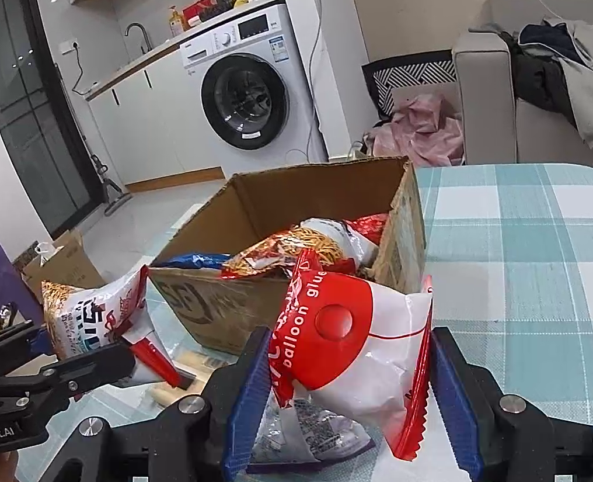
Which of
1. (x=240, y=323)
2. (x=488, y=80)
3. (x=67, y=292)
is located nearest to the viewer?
(x=67, y=292)

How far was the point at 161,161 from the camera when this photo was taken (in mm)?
2369

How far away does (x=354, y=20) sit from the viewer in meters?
1.66

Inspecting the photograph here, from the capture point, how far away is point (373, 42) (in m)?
1.79

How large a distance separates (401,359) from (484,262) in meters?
0.25

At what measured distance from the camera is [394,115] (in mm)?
1896

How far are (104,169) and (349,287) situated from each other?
300.5 centimetres

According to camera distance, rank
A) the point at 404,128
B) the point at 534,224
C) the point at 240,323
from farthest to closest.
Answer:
the point at 404,128 → the point at 534,224 → the point at 240,323

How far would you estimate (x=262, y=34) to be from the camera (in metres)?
1.41

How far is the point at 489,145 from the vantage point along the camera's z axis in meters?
1.10

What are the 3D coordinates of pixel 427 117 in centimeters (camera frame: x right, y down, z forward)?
(68.4, -67.1, 174.6)

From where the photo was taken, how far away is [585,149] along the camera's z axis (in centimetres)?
88.5

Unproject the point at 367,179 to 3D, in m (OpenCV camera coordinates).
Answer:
(0.064, -0.056, 0.315)

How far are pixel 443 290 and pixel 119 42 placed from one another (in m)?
3.23

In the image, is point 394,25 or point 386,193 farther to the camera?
point 394,25

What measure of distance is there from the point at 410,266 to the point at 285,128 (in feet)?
4.99

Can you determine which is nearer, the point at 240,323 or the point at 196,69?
the point at 240,323

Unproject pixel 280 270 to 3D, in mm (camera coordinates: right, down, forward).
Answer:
(-10, 17, 211)

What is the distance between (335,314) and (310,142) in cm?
163.5

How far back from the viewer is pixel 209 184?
7.299 ft

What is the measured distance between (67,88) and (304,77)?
197.9 centimetres

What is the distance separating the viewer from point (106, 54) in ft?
7.79

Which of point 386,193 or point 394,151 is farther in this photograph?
point 394,151
